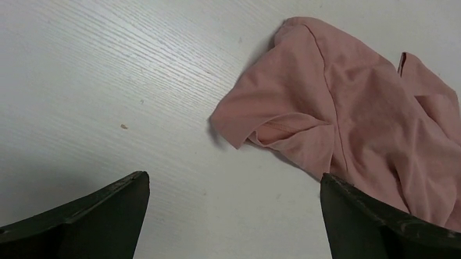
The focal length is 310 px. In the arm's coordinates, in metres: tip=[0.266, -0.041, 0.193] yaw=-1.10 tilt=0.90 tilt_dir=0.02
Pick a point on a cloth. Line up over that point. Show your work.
Cloth: at (322, 101)
Spot straight below the gripper: (153, 145)
Offset right in the image ≈ 0.185 m
Offset up in the image ≈ 0.046 m
Image right, in the arm's axes = (cos(yaw), sin(yaw)) = (cos(-1.10), sin(-1.10)) = (0.454, -0.891)
Image up, in the arm's axes = (-sin(yaw), cos(yaw)) = (0.891, 0.454)
Move = offset right × image right + offset up × image up = 0.185 × (0.454, -0.891) + 0.046 × (0.891, 0.454) = (0.125, -0.144) m
New position = tip + move = (0.266, -0.041) + (0.125, -0.144) = (0.391, -0.185) m
Distance to move = √(0.125² + (-0.144)²) = 0.191 m
Lined up already (within 0.02 m)? 0.191 ≥ 0.02, so no
